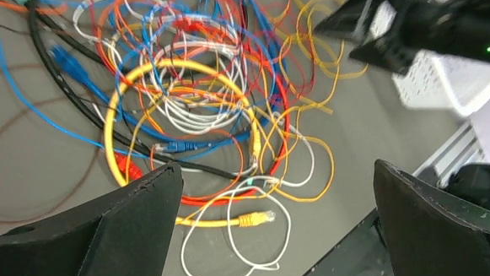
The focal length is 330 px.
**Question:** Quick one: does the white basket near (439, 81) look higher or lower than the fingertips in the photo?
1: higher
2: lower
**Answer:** 1

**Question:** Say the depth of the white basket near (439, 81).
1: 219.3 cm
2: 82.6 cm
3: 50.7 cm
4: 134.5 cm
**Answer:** 3

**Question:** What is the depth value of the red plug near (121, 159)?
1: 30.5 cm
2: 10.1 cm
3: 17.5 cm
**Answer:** 1

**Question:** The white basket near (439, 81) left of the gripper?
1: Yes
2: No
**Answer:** 2

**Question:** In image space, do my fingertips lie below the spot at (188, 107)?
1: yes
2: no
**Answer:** 1

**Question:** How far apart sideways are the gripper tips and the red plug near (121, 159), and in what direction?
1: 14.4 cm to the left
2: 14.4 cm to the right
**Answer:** 1

